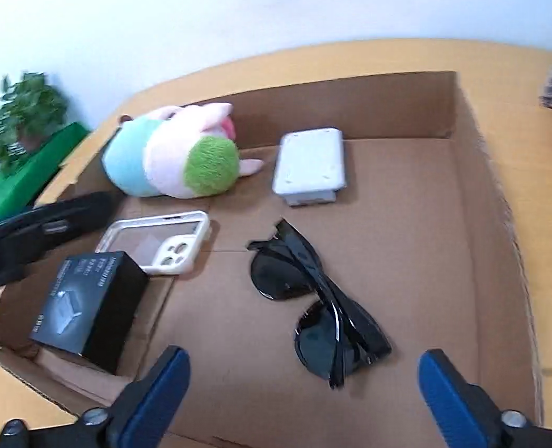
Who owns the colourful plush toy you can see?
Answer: I can't tell from the photo who owns the plush toy.
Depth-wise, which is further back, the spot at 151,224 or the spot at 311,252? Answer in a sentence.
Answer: For the spot at 151,224 versus the spot at 311,252, the deeper object is the spot at 151,224.
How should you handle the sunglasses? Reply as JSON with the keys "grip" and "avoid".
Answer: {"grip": "hold gently by the frame or folded arms", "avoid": "squeezing or scratching the lenses"}
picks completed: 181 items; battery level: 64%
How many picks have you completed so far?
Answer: 181 items
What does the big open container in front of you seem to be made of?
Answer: It seems to be made of brown cardboard.
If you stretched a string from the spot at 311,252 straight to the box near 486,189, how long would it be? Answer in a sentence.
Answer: The distance separating the spot at 311,252 and the box near 486,189 is roughly 14 centimeters.
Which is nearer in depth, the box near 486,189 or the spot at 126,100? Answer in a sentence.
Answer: Measured from the camera, the closer of the box near 486,189 and the spot at 126,100 is the box near 486,189.
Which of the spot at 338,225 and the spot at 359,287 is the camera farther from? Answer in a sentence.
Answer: Of the spot at 338,225 and the spot at 359,287, the one with the larger depth is the spot at 338,225.
